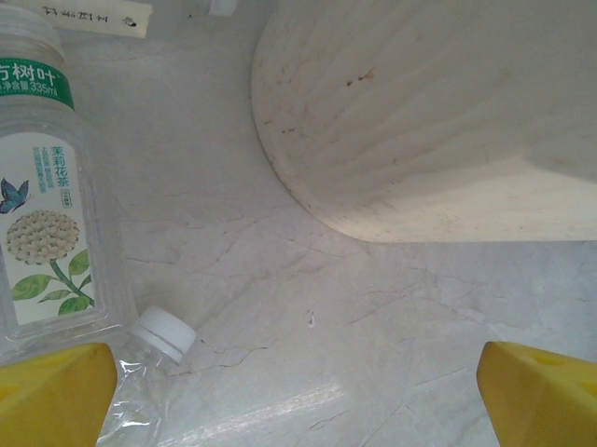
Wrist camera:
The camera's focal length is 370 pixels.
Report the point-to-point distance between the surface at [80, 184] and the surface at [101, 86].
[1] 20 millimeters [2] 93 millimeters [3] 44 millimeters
[2]

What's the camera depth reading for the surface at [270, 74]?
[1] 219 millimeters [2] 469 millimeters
[1]

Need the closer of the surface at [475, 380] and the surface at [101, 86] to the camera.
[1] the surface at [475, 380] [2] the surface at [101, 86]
[2]

